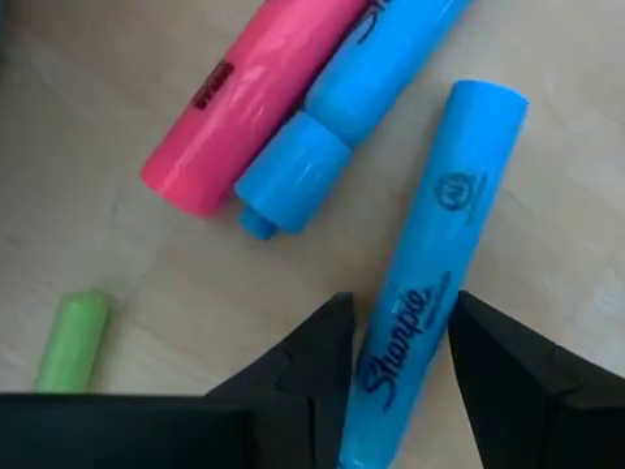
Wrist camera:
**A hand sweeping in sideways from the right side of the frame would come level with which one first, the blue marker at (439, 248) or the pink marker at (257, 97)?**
the blue marker

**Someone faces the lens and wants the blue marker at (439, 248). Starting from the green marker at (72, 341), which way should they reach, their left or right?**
left

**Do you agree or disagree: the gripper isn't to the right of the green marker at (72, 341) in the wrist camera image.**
disagree

